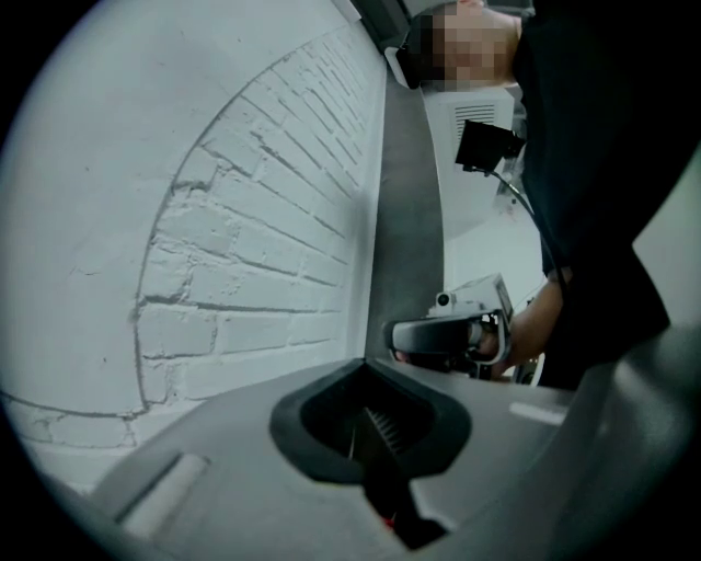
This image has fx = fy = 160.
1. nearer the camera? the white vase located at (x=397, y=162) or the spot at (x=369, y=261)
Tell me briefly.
There isn't a white vase in this view.
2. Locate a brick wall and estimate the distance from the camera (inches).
(x=242, y=240), 7.8 inches
